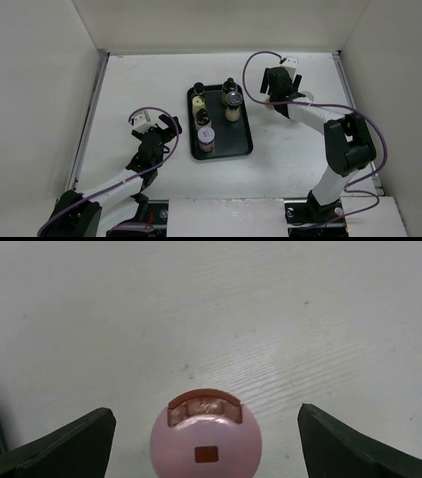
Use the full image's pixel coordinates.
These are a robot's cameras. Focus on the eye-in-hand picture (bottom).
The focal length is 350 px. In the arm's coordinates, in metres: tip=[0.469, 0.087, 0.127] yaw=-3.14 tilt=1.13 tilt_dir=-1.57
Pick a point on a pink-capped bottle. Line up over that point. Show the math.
Pink-capped bottle: pixel (205, 454)
Where the gripper would land: (205, 414)
Gap right in the image: about 0.001 m
Gap up in the image: about -0.017 m
Image right, in the arm's axes = (cos(yaw), sin(yaw)) = (cos(-3.14), sin(-3.14)) = (-1.000, -0.002)
Image up, in the arm's axes = (-sin(yaw), cos(yaw)) = (0.002, -1.000)
Move = gap right * image right + gap up * image up = 0.001 * (-1.000, -0.002) + (-0.017) * (0.002, -1.000) = (-0.001, 0.017) m
Target = tip + move = (0.469, 0.087) + (-0.001, 0.017) = (0.468, 0.104) m
Distance to move = sqrt((-0.001)^2 + 0.017^2) = 0.017 m
Already lined up (within 0.02 m)? 0.017 < 0.02, so yes
